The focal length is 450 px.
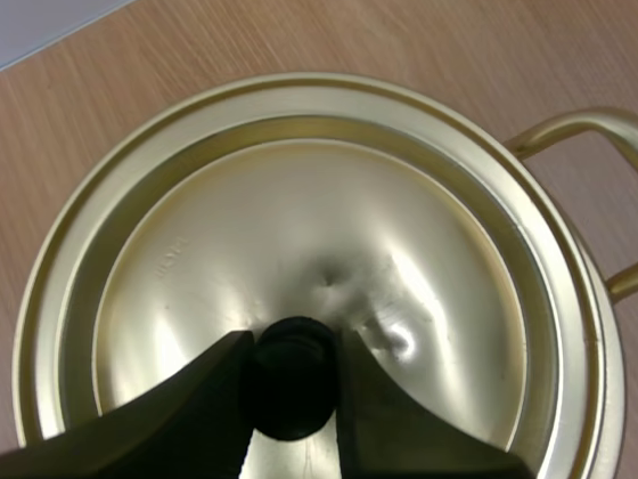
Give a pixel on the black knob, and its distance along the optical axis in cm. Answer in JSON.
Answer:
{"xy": [292, 394], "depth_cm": 11.2}

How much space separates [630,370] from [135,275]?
20.5 centimetres

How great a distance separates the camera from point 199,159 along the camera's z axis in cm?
14.6

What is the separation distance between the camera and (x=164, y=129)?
14.5cm

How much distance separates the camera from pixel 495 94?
0.200 m

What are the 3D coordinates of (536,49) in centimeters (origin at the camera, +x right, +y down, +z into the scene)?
(10.1, -8.8, 19.9)

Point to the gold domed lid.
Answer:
(311,226)

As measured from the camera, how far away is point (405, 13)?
20.8 centimetres

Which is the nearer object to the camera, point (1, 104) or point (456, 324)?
point (456, 324)

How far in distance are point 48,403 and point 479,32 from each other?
0.227m

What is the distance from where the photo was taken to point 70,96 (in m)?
0.228

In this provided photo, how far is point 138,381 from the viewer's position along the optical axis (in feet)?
0.487

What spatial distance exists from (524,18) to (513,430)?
0.180 metres

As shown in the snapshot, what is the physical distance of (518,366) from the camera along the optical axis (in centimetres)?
13.1

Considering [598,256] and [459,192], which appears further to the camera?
[598,256]

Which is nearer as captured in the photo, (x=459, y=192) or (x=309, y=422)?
(x=309, y=422)

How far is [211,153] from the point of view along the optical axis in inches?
5.74

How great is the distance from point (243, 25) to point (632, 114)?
0.187m

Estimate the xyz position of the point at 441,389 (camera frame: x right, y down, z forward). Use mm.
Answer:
(38, 46, 135)
